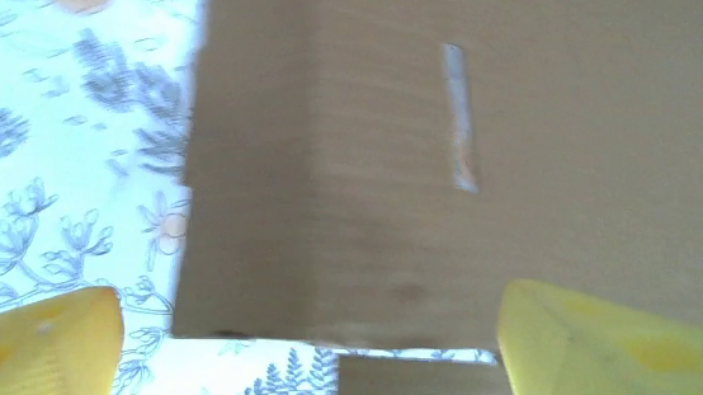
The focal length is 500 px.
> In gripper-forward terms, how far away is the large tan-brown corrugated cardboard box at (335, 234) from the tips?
Approx. 0.039 meters.
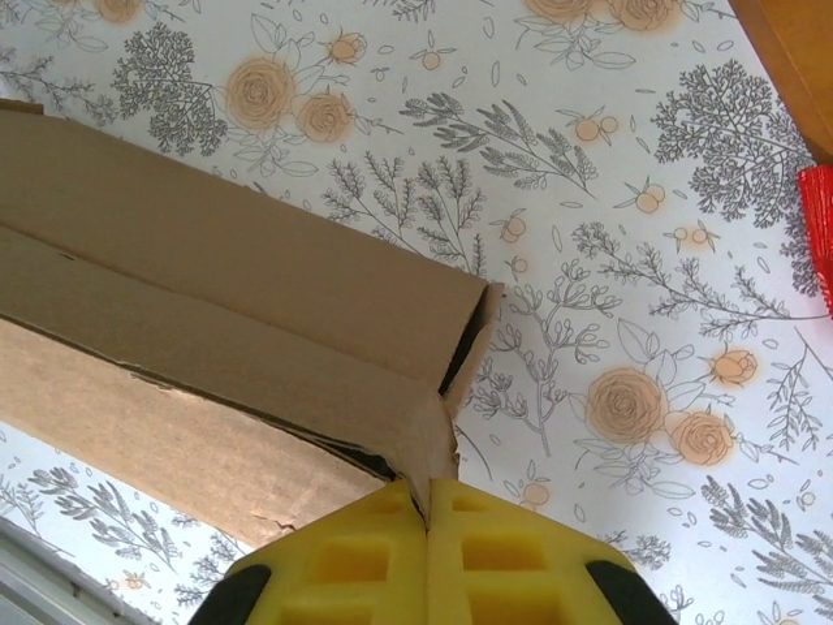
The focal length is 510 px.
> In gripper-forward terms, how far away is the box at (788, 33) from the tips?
Approx. 0.188 meters.
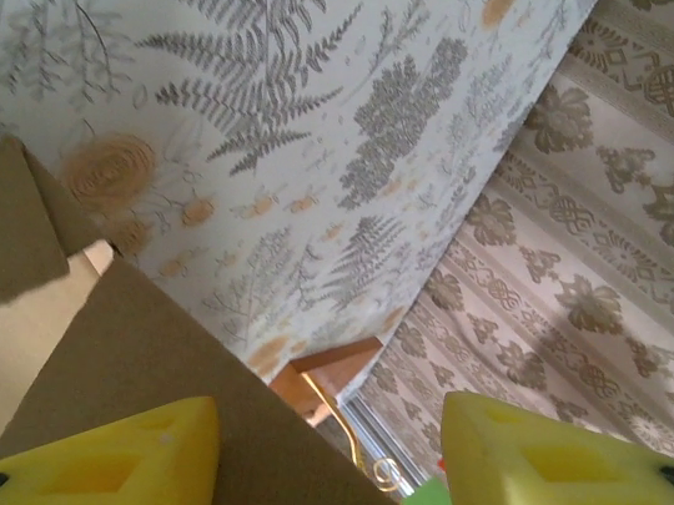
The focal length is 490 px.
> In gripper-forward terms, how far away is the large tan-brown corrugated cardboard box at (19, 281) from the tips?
Approx. 0.031 meters.
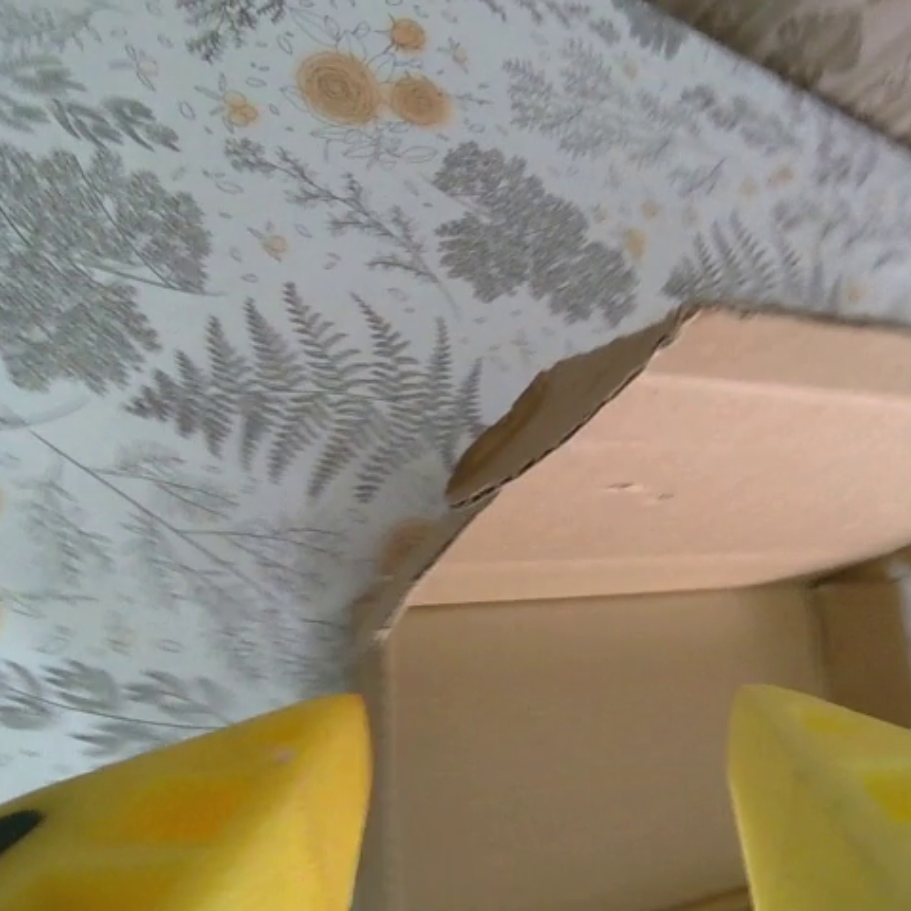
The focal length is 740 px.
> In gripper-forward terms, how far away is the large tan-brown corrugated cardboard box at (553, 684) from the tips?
Approx. 0.202 meters.
